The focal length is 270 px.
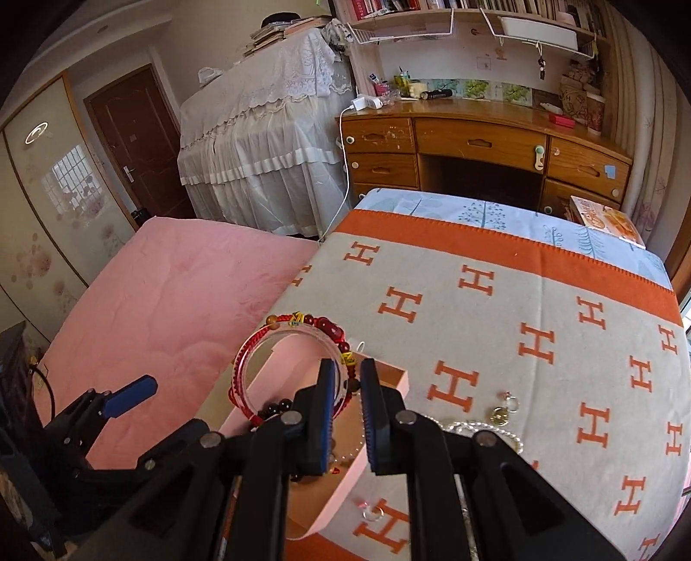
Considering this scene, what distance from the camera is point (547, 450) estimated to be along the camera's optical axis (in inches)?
6.36

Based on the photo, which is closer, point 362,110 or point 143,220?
point 362,110

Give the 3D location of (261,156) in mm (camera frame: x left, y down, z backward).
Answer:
(442, -731, -1177)

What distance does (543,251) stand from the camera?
0.31 metres

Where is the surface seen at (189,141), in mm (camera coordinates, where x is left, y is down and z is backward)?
(1197, -1194, -1493)

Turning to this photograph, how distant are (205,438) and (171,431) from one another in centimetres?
51.8

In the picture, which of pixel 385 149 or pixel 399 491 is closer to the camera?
pixel 399 491

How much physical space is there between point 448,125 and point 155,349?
115.9 centimetres

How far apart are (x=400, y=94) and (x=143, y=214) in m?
2.56

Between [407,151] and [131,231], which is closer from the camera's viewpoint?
[407,151]

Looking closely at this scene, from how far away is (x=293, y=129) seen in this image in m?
0.97

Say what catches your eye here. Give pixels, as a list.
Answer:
- red bracelet (290, 367)

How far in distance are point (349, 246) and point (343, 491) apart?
34.1cm

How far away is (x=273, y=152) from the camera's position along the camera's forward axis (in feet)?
3.65

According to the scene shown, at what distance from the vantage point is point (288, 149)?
1.06 metres

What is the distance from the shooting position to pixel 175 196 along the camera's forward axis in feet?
8.12

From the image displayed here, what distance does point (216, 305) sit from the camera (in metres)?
0.61

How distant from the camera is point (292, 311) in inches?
13.96
